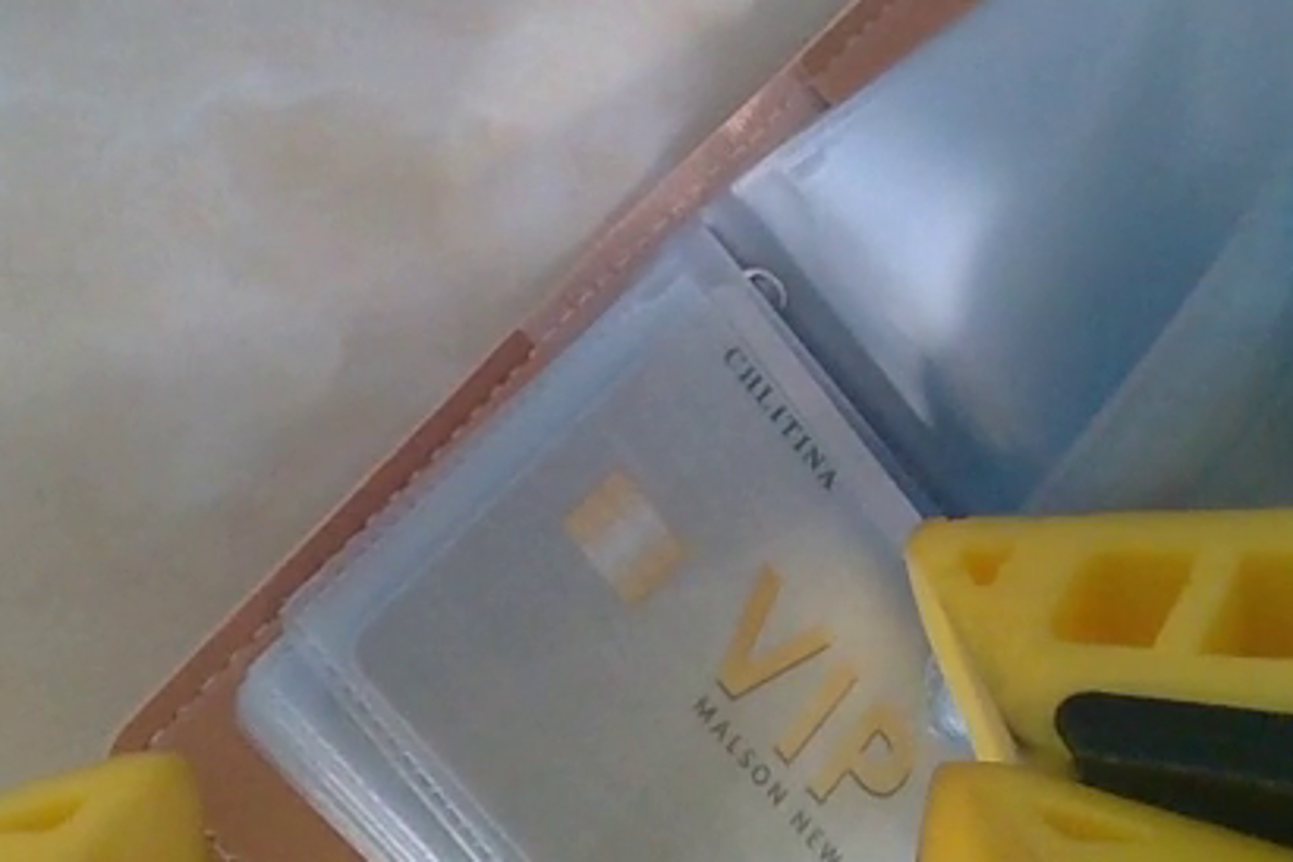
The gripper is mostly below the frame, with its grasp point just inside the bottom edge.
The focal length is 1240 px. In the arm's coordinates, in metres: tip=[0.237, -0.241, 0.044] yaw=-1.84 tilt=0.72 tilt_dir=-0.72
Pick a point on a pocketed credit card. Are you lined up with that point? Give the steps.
Pocketed credit card: pixel (637, 643)
Going straight down, the gripper lands at: (492, 788)
Offset right in the image ~ 0.013 m
Offset up in the image ~ 0.012 m
Image right, in the arm's axes = (cos(yaw), sin(yaw)) = (cos(-1.84), sin(-1.84)) = (-0.266, -0.964)
Image up, in the arm's axes = (-sin(yaw), cos(yaw)) = (0.964, -0.266)
Move = offset right * image right + offset up * image up = 0.013 * (-0.266, -0.964) + 0.012 * (0.964, -0.266) = (0.008, -0.016) m
Target = tip + move = (0.237, -0.241) + (0.008, -0.016) = (0.245, -0.257) m
Length of the move = sqrt(0.008**2 + (-0.016)**2) = 0.018 m
Lined up (within 0.02 m)? 0.018 < 0.02, so yes
